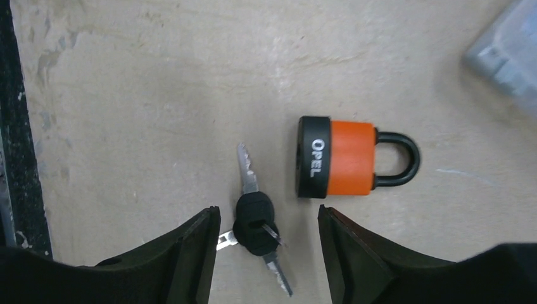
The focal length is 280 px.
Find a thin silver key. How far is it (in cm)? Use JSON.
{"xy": [251, 187], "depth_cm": 17.3}
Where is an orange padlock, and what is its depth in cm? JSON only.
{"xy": [336, 144], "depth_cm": 14.8}
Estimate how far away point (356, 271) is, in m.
0.081
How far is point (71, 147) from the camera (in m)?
0.178
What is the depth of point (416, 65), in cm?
16.7
